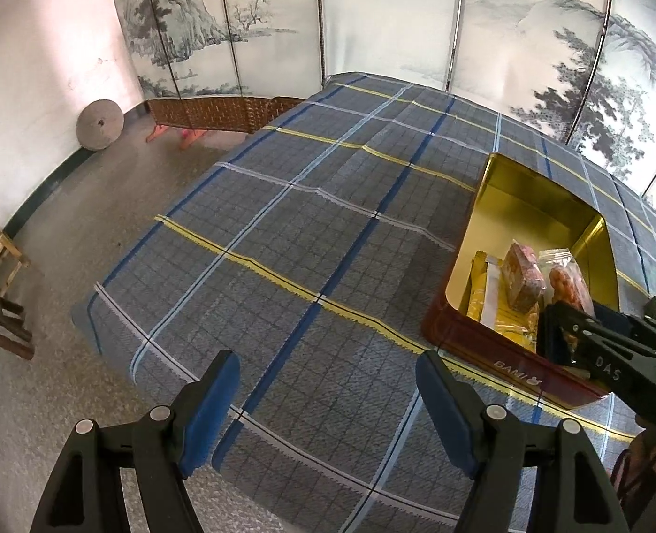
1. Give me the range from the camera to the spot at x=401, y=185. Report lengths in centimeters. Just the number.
31.1
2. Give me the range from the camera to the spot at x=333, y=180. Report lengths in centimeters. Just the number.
31.5
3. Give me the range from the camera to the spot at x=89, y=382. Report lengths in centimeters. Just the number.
72.1
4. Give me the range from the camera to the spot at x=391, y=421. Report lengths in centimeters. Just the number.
17.1
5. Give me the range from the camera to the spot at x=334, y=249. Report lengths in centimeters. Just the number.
25.9
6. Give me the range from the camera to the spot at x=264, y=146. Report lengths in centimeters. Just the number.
36.7
